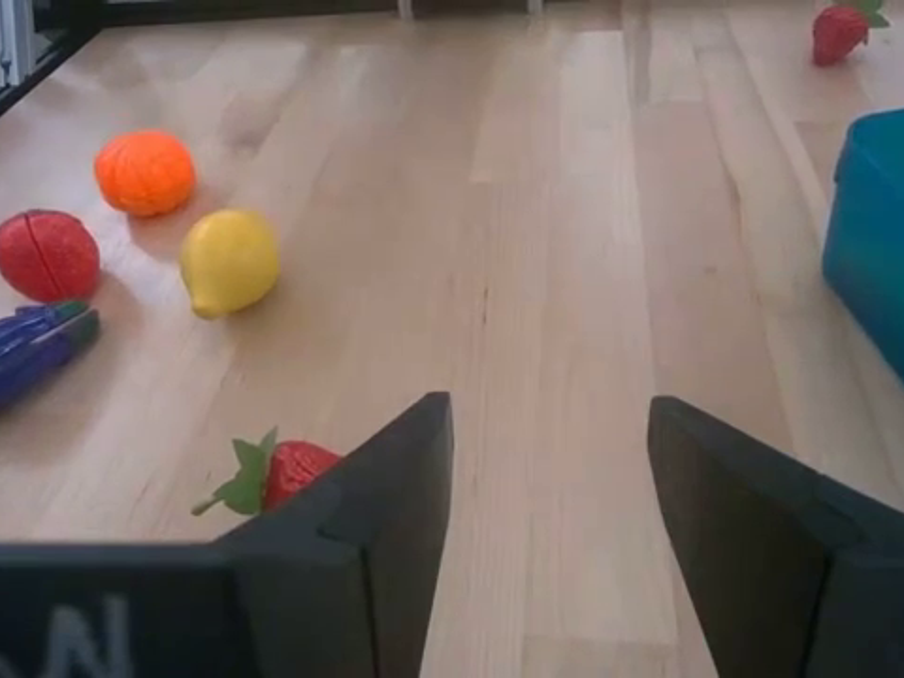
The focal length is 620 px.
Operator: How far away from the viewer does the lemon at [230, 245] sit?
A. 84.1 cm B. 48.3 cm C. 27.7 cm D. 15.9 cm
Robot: C.
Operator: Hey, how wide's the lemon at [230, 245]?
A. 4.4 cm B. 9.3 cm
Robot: A.
